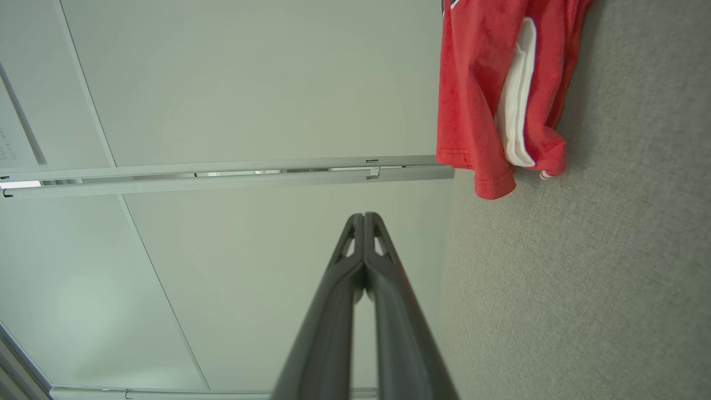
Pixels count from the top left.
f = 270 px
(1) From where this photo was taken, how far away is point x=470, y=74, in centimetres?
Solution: about 18.7 cm
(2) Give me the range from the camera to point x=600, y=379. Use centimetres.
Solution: about 14.7 cm
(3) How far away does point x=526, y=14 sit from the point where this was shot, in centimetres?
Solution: about 16.3 cm
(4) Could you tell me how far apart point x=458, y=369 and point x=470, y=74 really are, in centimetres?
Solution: about 35.3 cm
